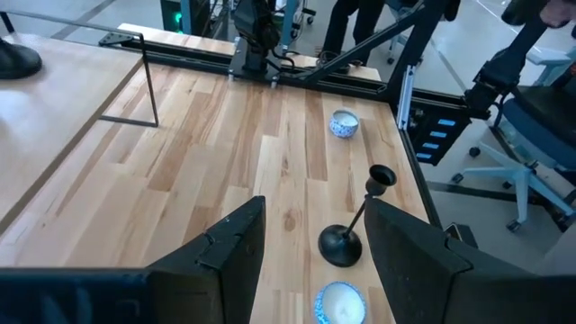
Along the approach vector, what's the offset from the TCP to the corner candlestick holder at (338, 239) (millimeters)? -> Approx. 278 millimeters
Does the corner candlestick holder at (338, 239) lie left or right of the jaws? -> Right
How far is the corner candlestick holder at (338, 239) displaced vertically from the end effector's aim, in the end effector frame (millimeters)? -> Down 201 millimeters
